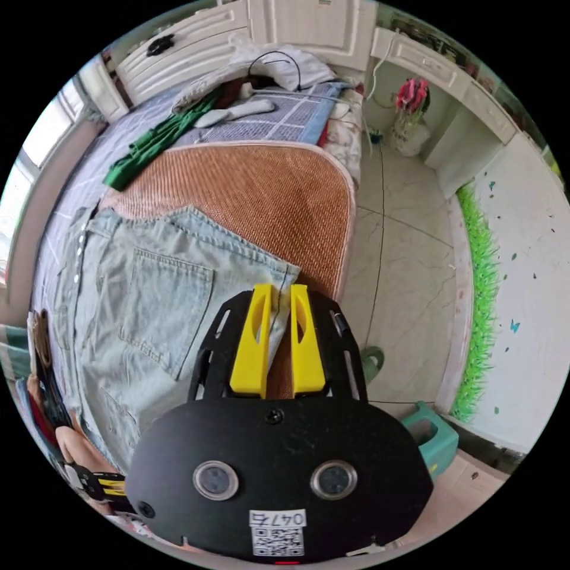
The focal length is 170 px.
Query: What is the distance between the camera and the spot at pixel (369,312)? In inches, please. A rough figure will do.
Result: 37 inches
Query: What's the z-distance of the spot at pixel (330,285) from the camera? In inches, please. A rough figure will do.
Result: 10 inches
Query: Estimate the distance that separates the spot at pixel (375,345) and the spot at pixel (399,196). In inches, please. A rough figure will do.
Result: 47 inches
